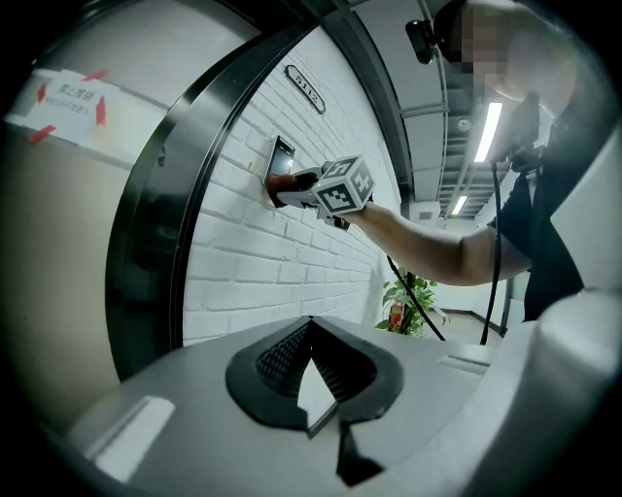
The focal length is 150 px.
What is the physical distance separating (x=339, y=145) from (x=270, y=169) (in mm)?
544

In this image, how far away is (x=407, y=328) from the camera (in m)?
1.148

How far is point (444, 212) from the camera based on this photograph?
3736 millimetres

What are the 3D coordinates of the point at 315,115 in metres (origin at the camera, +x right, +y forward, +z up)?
(0.016, 0.502, 0.560)

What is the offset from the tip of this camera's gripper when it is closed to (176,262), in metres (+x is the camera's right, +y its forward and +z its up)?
(-0.227, 0.078, 0.028)

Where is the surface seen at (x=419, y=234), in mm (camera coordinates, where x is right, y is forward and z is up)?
(196, 231, 23)

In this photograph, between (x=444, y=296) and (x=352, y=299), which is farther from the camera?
(x=444, y=296)

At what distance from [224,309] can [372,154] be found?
1614mm

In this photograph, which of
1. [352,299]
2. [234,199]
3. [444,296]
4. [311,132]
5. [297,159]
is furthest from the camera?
[444,296]

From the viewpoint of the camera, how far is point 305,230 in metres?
0.488

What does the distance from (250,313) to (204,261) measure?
169 mm

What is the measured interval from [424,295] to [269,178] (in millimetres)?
1330

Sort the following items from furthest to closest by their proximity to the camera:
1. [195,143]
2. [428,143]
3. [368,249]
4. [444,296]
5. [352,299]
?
[444,296] > [428,143] > [368,249] > [352,299] > [195,143]

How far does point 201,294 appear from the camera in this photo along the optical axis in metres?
0.243

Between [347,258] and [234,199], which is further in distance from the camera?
[347,258]

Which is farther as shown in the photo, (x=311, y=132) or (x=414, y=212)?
(x=414, y=212)

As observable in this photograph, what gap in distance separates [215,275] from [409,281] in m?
1.532

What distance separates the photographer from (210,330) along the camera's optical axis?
0.822 ft

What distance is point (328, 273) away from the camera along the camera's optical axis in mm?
613

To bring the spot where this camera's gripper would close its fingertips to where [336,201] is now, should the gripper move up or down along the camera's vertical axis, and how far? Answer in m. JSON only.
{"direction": "up", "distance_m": 0.129}

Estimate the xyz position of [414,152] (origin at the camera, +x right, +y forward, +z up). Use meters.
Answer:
(1.750, 1.940, 1.606)

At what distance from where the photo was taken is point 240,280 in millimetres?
312

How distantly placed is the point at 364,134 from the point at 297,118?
97.8 cm

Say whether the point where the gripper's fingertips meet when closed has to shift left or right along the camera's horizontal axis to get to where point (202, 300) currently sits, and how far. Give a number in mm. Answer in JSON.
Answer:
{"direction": "left", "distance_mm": 225}

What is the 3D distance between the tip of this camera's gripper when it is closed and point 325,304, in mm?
537

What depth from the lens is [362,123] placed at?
1024 mm

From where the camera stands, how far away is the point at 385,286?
4.939 feet
